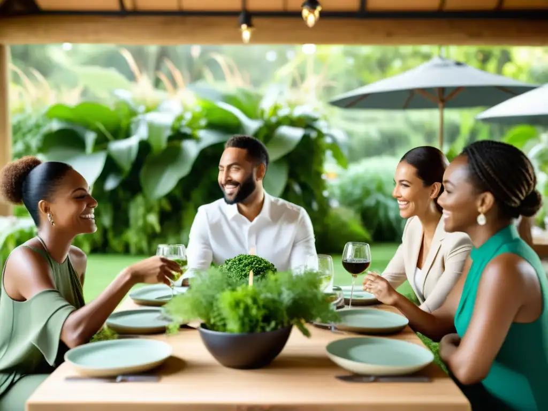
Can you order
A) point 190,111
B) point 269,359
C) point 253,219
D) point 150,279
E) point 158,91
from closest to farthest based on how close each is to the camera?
point 269,359
point 150,279
point 253,219
point 190,111
point 158,91

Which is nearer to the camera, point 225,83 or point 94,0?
point 94,0

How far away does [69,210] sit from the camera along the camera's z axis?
1924 mm

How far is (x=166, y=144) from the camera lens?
6.28 meters

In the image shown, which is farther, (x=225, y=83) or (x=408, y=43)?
(x=225, y=83)

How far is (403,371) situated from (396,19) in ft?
15.3

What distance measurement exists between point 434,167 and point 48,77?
1203cm

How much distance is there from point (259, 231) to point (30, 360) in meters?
1.45

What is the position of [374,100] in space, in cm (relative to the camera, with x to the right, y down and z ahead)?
(100, -104, 584)

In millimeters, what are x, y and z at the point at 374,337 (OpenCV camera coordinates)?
(283, 372, 1648)

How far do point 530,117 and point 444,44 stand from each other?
3.53 feet

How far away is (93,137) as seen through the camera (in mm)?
6273

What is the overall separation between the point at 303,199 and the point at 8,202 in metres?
4.71

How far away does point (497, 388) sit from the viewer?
1.65 metres

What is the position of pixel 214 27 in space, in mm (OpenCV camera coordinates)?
(-550, -1654, 5457)

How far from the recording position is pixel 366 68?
42.8 feet

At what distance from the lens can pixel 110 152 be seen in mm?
6188

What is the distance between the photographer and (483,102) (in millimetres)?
5988

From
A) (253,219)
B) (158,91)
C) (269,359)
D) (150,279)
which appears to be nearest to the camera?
(269,359)

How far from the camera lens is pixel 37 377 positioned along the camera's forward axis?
1800mm

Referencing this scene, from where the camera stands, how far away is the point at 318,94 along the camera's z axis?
11.8m

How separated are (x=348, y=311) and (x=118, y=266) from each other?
450 centimetres
